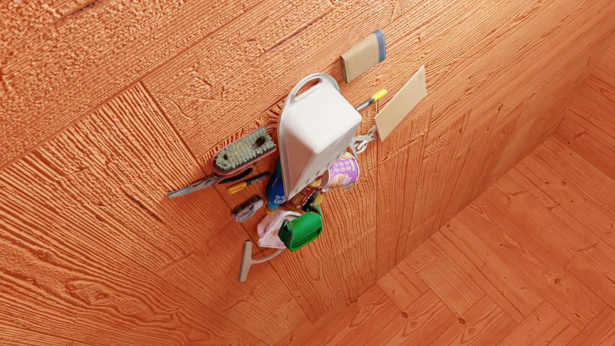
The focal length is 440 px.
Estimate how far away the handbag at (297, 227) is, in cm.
126.6
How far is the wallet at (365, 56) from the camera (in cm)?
100.8
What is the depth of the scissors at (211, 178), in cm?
97.4
